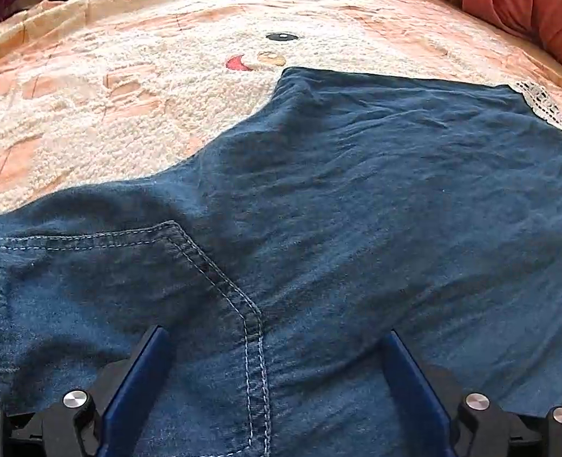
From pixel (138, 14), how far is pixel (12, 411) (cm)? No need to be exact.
46 cm.

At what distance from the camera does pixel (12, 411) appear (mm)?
70 mm.

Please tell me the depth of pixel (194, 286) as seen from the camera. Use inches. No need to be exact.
5 in.

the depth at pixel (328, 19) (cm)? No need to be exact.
35 cm.

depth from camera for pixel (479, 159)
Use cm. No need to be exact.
18 cm.

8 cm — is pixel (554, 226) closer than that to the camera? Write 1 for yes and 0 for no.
0

